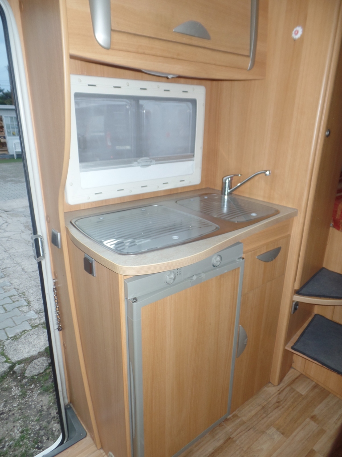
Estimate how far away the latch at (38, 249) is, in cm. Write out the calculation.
Edges: (36, 234), (40, 261)
Actual size ≈ 10.4 cm
Size in pixels = sqrt((40 - 36)^2 + (261 - 234)^2) = 27 px
Focal length ≈ 300 px
Distance from the camera = focal length * actual size / size in pixels = 300 * 10.4 / 27 = 115.6 cm
